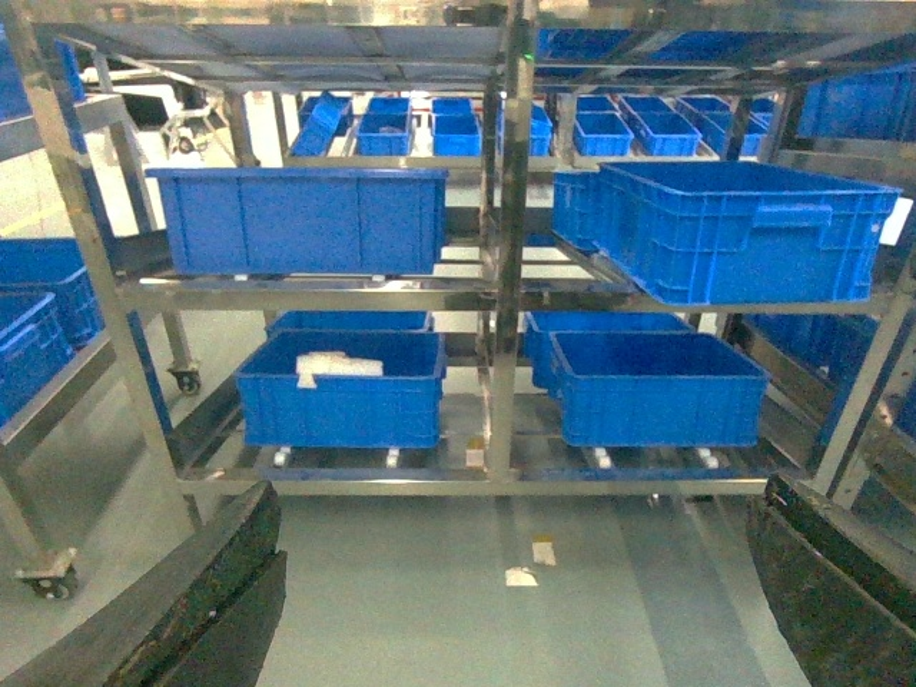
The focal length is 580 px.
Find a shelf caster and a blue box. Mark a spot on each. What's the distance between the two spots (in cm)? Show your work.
Shelf caster: pixel (55, 583), depth ≈ 118.1 cm
Blue box: pixel (390, 411), depth ≈ 120.4 cm
Difference in the image plane ≈ 76.9 cm
Depth difference = 120.4 - 118.1 = 2.3 cm
Distance = √(difference in the image plane² + depth difference²) = √(76.9² + 2.3²) = 76.9 cm
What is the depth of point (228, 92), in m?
1.400
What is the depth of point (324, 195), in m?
0.929
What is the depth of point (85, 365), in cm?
128.9
